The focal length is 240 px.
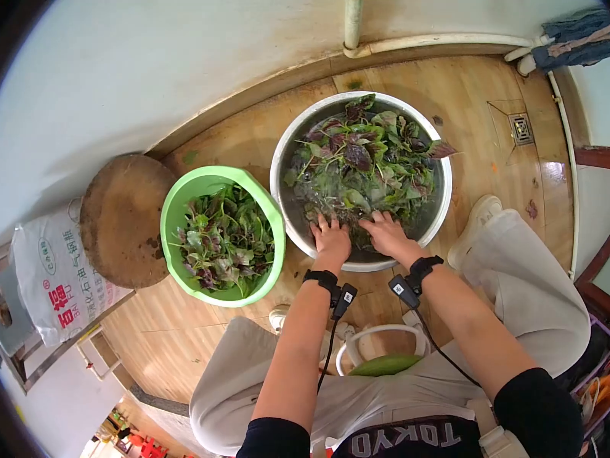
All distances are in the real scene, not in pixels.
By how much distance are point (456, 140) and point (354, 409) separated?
25.87 inches

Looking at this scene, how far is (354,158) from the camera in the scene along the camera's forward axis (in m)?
0.46

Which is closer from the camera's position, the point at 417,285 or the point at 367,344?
the point at 417,285

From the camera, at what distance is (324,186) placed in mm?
526

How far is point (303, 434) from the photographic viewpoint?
0.20 metres

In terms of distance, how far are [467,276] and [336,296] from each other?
13.32 inches

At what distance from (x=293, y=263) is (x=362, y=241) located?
8.31 inches

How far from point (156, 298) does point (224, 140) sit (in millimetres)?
665

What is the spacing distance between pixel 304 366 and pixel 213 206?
41.4 cm

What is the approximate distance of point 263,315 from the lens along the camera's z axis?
695mm

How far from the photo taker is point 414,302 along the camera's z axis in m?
0.36

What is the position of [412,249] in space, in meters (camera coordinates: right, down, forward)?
(0.205, 0.039, 0.417)

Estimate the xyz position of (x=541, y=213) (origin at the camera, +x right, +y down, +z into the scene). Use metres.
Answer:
(0.734, -0.054, 0.451)

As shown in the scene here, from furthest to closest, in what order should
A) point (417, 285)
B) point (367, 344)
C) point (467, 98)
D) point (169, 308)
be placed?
point (169, 308) > point (367, 344) > point (467, 98) > point (417, 285)

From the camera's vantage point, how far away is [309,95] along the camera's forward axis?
524 mm

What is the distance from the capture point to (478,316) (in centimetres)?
24.4

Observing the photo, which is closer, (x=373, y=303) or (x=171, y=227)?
(x=171, y=227)

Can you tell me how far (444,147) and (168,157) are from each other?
29.61 inches

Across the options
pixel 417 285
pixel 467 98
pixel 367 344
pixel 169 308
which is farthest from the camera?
pixel 169 308

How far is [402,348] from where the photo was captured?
2.126 feet

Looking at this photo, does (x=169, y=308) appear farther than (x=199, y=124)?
Yes

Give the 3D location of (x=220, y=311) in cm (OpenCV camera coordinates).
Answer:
(-28.8, 27.2, 72.3)

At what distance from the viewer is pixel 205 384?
1.090 ft
